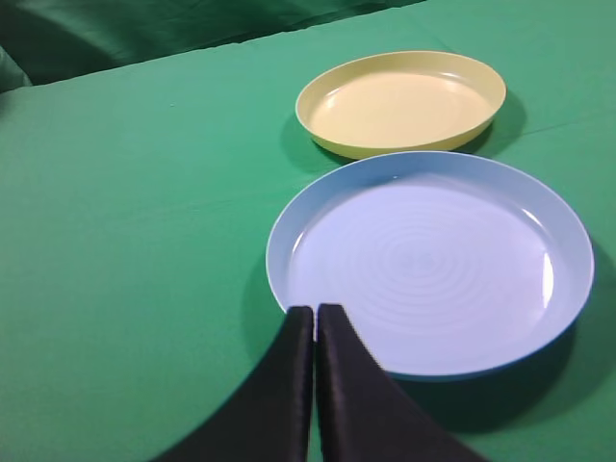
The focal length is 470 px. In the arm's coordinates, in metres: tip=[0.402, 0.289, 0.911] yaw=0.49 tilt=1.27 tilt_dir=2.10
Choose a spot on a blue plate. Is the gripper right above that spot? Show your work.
Blue plate: at (433, 261)
Where the gripper would land: below the image
Error right in the image ≈ 0.065 m
Error up in the image ≈ 0.157 m
Image right, in the arm's axes = (cos(yaw), sin(yaw)) = (cos(0.49), sin(0.49)) = (0.882, 0.471)
Image up, in the arm's axes = (-sin(yaw), cos(yaw)) = (-0.471, 0.882)
Move = error right · image right + error up · image up = 0.065 · (0.882, 0.471) + 0.157 · (-0.471, 0.882) = (-0.017, 0.169) m
Goal = tip + move = (0.402, 0.289) + (-0.017, 0.169) = (0.385, 0.458) m
Length of the move = √((-0.017)² + 0.169²) = 0.170 m
Lined up (within 0.02 m)? 0.170 ≥ 0.02, so no
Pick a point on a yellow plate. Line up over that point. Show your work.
Yellow plate: at (400, 101)
Where the gripper would land: below the image
Error right in the image ≈ 0.076 m
Error up in the image ≈ 0.393 m
Image right, in the arm's axes = (cos(yaw), sin(yaw)) = (cos(0.49), sin(0.49)) = (0.882, 0.471)
Image up, in the arm's axes = (-sin(yaw), cos(yaw)) = (-0.471, 0.882)
Move = error right · image right + error up · image up = 0.076 · (0.882, 0.471) + 0.393 · (-0.471, 0.882) = (-0.118, 0.382) m
Goal = tip + move = (0.402, 0.289) + (-0.118, 0.382) = (0.284, 0.671) m
Length of the move = √((-0.118)² + 0.382²) = 0.400 m
Already lined up (within 0.02 m)? 0.400 ≥ 0.02, so no
